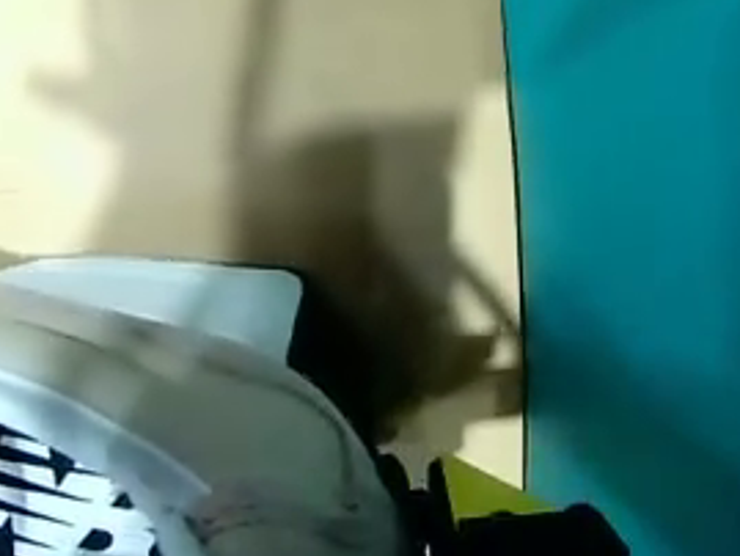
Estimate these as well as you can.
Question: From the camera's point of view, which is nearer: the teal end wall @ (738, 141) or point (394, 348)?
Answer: the teal end wall @ (738, 141)

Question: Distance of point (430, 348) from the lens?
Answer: about 162mm

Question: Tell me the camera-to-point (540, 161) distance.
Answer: about 143mm

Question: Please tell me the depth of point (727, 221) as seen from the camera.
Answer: about 74mm

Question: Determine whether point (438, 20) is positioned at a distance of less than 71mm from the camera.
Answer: no

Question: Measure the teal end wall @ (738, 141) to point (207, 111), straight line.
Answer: about 131mm

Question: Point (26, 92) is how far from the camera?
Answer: about 147mm

